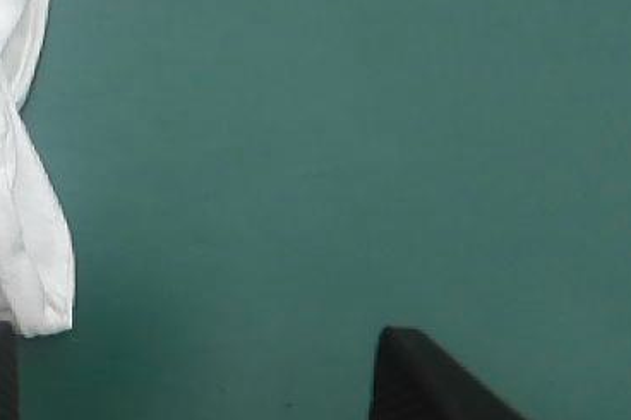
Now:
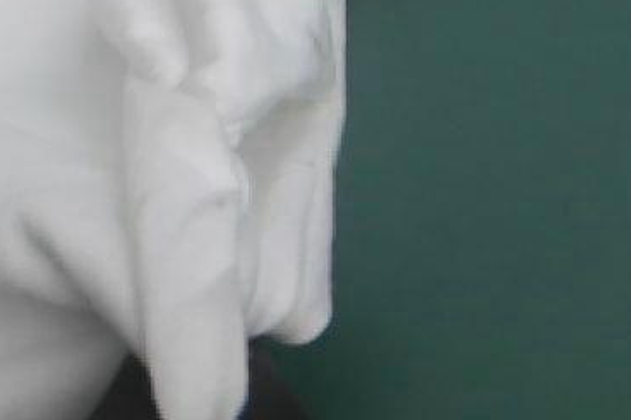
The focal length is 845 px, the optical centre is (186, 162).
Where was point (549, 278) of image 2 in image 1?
[240, 175]
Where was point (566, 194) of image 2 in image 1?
[255, 113]
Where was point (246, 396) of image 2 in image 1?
on the gripper
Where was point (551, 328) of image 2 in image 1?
[239, 213]
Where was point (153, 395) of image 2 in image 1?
on the gripper
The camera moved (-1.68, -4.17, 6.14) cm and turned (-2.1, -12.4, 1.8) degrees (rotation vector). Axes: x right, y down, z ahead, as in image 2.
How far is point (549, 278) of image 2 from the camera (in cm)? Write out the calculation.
In image 1: (240, 175)
Lens distortion: small
Corrected for the turn = (240, 175) rotated by (2.1, 12.4, -1.8) degrees = (429, 139)
Shift in y = 139 - 278 = -139 px
Pixels from centre = 139 - 162 = -23 px
Depth = (focal length × move down - pixels from centre × move ahead) / shift = (845 × (-4.17) - (-23) × 6.14) / (-139) = (-3523.65 - (-141.22)) / (-139) = -3382.43 / (-139) = 24.3 cm
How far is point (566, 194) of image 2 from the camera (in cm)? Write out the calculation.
In image 1: (255, 113)
Lens distortion: small
Corrected for the turn = (255, 113) rotated by (2.1, 12.4, -1.8) degrees = (444, 74)
Shift in x = 444 - 566 = -122 px
Pixels from centre = 444 - 186 = 258 px
Depth = (focal length × move right - pixels from centre × move ahead) / shift = (845 × (-1.68) - 258 × 6.14) / (-122) = (-1419.6 - 1584.12) / (-122) = -3003.72 / (-122) = 24.6 cm
